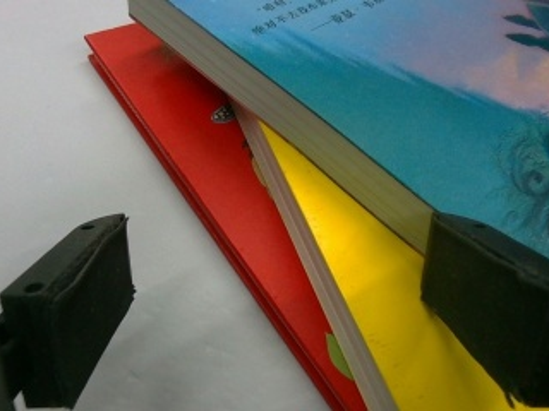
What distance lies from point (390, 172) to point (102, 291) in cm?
7.3

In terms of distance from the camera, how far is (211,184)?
0.128m

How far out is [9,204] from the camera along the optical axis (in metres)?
0.122

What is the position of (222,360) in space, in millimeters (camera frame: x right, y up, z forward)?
(-16, -46, 110)

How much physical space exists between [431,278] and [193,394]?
7.1 cm

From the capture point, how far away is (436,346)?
0.283 ft

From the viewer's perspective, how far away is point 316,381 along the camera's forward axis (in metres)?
0.108

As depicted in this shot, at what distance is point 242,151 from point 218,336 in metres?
0.065

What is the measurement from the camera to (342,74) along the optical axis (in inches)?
4.43

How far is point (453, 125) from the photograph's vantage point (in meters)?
0.109

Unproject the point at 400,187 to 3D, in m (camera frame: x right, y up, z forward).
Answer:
(0.031, 0.004, 0.095)

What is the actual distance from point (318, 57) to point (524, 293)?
0.084m

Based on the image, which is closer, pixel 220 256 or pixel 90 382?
pixel 90 382

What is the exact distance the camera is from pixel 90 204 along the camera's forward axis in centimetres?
12.8

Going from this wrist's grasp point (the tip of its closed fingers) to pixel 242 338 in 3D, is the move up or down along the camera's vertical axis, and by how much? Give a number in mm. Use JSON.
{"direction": "down", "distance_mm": 33}

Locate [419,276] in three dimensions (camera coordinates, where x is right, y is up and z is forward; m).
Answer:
(0.035, -0.018, 0.094)

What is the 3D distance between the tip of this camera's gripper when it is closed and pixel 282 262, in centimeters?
1.1

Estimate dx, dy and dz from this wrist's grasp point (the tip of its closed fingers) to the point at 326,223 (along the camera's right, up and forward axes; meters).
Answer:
(0.014, 0.002, -0.006)

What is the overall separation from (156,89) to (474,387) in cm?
14.0

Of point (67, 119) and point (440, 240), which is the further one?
point (67, 119)

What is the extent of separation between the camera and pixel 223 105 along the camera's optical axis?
0.487ft

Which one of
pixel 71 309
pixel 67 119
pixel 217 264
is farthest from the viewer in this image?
pixel 67 119

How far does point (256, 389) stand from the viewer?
0.107 metres

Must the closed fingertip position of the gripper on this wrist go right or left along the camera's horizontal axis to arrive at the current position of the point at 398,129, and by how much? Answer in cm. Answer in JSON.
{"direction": "right", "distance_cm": 3.3}

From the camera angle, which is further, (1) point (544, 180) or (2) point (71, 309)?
(1) point (544, 180)

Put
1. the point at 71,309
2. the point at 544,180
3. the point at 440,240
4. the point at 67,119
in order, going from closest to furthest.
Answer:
the point at 71,309, the point at 440,240, the point at 544,180, the point at 67,119

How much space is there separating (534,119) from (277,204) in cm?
8.4
